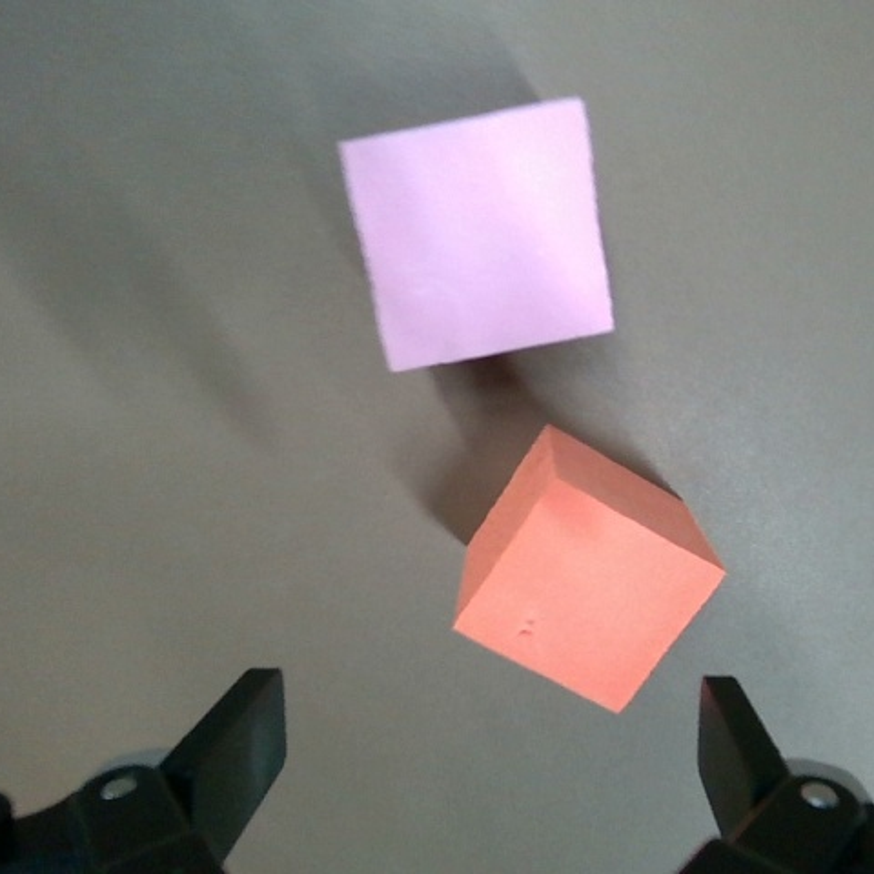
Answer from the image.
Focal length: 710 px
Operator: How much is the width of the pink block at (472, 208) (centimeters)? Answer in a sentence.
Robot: The pink block at (472, 208) is approximately 6.0 centimeters in width.
